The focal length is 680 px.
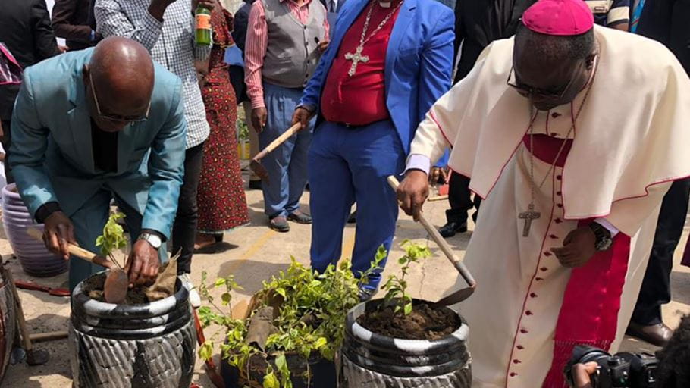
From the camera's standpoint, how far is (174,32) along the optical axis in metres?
4.07

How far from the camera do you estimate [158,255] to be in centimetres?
310

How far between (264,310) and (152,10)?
188 centimetres

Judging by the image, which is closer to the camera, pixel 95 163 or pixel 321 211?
pixel 95 163

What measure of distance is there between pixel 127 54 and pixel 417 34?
5.31ft

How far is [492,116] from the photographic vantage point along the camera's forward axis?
2.65 m

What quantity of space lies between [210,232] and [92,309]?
2.70m

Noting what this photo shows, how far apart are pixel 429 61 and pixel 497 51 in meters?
1.01

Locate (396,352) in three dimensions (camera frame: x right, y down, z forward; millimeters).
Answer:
(163, 505, 2172)

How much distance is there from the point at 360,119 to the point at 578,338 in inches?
64.3

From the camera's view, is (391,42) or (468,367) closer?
(468,367)

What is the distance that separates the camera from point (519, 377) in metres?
2.98

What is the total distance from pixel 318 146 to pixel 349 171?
0.23 meters

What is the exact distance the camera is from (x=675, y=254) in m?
5.68

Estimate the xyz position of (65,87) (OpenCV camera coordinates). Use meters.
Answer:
(-1.18, -0.45, 2.89)

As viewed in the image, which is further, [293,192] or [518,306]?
[293,192]

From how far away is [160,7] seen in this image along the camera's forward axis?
3865 mm

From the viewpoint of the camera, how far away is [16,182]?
299 cm

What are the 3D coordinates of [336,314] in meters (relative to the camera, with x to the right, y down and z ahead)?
(-0.04, 0.52, 2.93)

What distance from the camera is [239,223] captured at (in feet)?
17.1

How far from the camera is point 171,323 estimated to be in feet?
8.30

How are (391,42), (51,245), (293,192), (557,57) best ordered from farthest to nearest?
(293,192) > (391,42) > (51,245) > (557,57)

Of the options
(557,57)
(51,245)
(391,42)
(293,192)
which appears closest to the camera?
(557,57)
